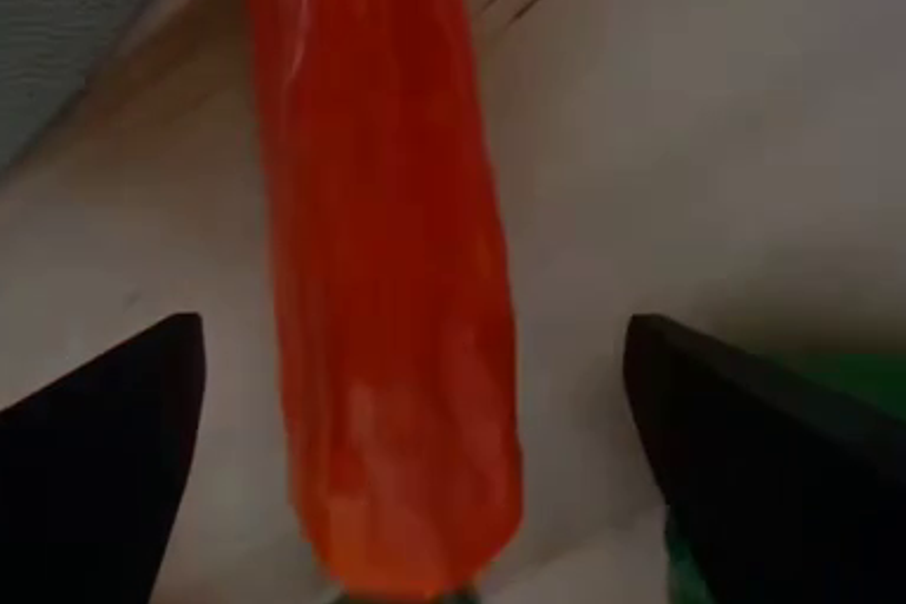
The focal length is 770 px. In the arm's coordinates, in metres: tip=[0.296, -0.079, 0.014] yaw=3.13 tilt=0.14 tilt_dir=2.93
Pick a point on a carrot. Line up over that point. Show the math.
Carrot: pixel (385, 237)
Where the gripper would land: (424, 352)
Offset right in the picture ≈ -0.006 m
Offset up in the picture ≈ 0.021 m
Picture right, in the arm's axes = (cos(yaw), sin(yaw)) = (cos(3.13), sin(3.13)) = (-1.000, 0.012)
Picture up, in the arm's axes = (-sin(yaw), cos(yaw)) = (-0.012, -1.000)
Move = offset right · picture right + offset up · picture up = -0.006 · (-1.000, 0.012) + 0.021 · (-0.012, -1.000) = (0.006, -0.021) m
Target = tip + move = (0.296, -0.079) + (0.006, -0.021) = (0.302, -0.100) m
Length of the move = √(0.006² + (-0.021)²) = 0.022 m
Lined up before the move (within 0.02 m)? 0.022 ≥ 0.02, so no
